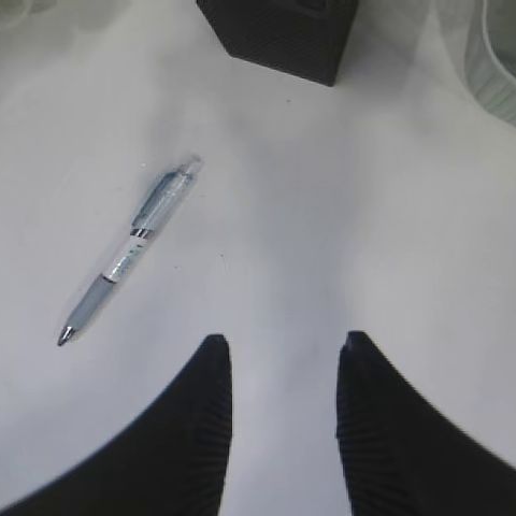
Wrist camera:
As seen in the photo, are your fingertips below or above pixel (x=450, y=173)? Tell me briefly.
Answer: The fingertips appear below pixel (x=450, y=173) in the photo.
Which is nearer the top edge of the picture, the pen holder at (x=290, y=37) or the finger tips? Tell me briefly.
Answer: The pen holder at (x=290, y=37) is closer to the top edge than the finger tips.
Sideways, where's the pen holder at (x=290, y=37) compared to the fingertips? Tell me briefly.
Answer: Looks like 0.8 centimetres to the right.
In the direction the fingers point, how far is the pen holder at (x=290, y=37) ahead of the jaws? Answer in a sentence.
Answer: That'd be 18.8 centimetres.
